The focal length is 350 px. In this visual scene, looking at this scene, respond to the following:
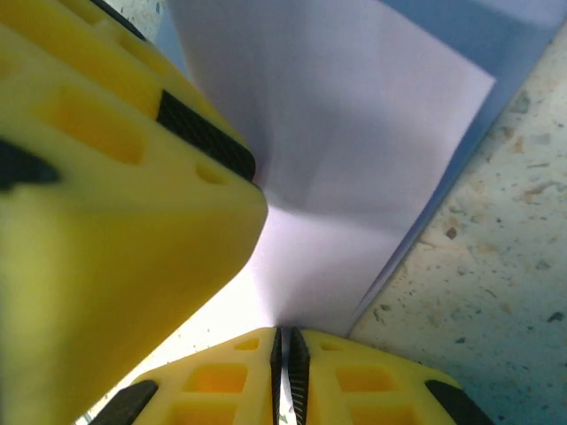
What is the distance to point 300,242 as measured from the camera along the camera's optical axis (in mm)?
87

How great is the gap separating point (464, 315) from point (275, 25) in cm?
7.7

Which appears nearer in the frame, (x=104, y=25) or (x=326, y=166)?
(x=104, y=25)

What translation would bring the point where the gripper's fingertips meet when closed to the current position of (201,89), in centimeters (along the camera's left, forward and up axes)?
(2.5, 0.5, 7.1)

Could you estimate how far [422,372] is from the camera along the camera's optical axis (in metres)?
0.07

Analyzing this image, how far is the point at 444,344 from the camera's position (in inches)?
2.82

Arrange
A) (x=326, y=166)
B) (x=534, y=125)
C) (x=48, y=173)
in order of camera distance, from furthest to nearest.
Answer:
(x=326, y=166)
(x=534, y=125)
(x=48, y=173)

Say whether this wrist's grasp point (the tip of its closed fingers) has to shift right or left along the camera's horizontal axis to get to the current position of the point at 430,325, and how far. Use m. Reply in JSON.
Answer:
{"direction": "right", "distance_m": 0.029}

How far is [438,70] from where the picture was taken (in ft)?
0.21

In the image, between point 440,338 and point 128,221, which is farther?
point 440,338

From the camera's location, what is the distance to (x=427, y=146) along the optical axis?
68 millimetres

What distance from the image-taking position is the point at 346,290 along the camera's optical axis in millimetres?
82

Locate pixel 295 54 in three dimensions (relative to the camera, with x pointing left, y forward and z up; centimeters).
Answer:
(-0.2, 8.1, 3.8)

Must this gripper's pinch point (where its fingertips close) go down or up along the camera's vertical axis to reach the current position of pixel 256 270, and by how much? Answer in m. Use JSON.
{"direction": "up", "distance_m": 0.019}

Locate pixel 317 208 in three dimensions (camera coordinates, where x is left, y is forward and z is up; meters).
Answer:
(-0.008, 0.083, 0.002)

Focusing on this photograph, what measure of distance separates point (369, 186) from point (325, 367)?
0.126 feet

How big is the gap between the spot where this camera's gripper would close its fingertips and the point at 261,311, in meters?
0.01

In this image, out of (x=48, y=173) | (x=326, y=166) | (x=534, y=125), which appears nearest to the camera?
(x=48, y=173)

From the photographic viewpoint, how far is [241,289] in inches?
3.99

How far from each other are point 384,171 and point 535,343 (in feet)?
0.14

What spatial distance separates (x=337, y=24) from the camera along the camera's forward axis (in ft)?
0.24

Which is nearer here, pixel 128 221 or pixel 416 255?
pixel 128 221

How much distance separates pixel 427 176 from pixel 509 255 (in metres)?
0.02

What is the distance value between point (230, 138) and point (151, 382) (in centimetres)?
4.7

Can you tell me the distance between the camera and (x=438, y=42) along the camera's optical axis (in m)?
0.07

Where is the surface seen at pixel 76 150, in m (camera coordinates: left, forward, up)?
(0.017, 0.029, 0.005)
